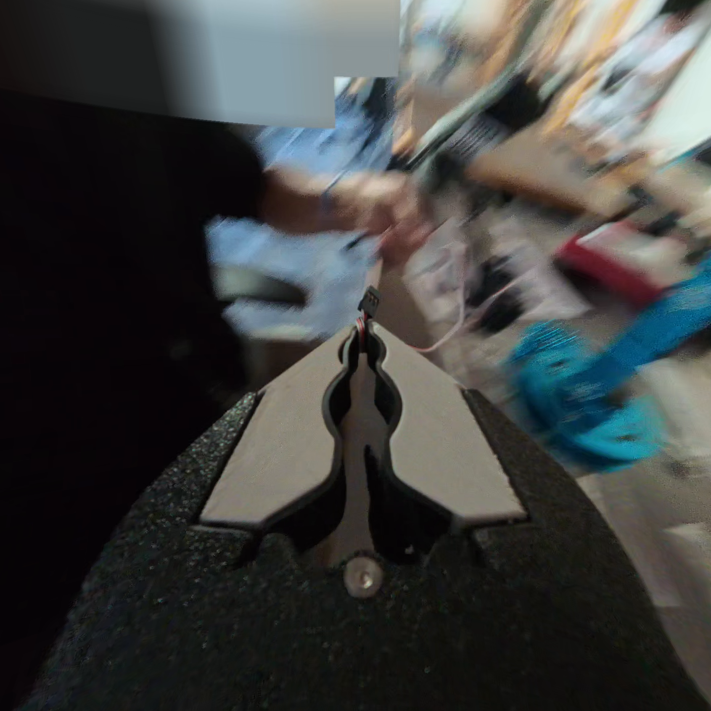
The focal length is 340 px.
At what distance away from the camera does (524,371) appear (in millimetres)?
327

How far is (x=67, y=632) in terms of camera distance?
5.1 centimetres

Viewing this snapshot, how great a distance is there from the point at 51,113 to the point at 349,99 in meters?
3.032

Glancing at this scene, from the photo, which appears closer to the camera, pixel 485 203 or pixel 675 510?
pixel 485 203

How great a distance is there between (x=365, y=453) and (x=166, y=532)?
24.6 cm

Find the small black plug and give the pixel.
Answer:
(369, 298)

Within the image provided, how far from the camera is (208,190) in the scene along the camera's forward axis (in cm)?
36.1

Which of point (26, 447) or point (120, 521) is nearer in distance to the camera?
point (26, 447)

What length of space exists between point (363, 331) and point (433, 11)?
19.199 feet

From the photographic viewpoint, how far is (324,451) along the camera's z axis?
77 mm

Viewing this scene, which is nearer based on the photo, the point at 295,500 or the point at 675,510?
the point at 295,500

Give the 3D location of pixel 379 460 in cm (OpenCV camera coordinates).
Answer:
(2.2, 9.3, 29.6)

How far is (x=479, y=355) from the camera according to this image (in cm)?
41.8

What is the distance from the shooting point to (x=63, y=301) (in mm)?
222

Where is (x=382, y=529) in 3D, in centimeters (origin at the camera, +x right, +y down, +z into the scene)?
(2.2, 13.4, 25.8)

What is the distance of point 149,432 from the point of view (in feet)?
0.957

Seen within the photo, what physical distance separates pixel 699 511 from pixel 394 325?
1.215 ft

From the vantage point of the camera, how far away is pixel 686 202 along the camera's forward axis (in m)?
1.684
